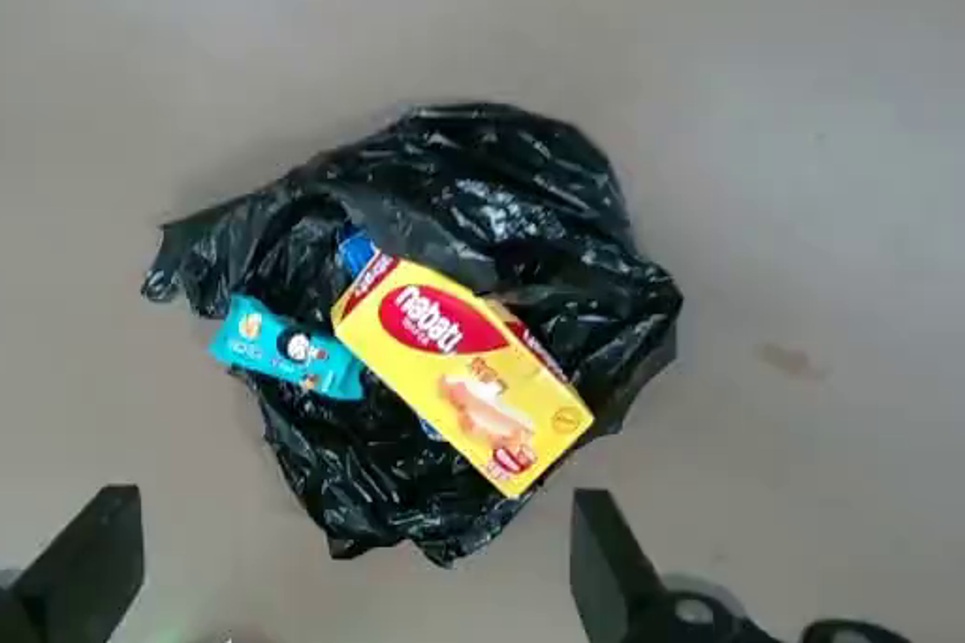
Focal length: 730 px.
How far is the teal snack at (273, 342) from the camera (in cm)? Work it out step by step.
Physical size ≈ 11.7 cm
Endpoints: (222, 325), (360, 371)
Size in pixels = √((360 − 222)² + (371 − 325)²) = 145 px
Depth = focal length × physical size ÷ size in pixels = 730 × 11.7 ÷ 145 = 58.9 cm
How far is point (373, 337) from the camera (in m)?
0.526
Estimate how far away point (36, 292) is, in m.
0.621
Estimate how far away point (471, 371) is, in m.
0.543
